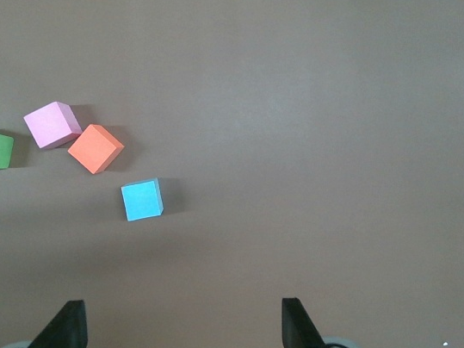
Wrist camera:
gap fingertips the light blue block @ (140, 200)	43cm.
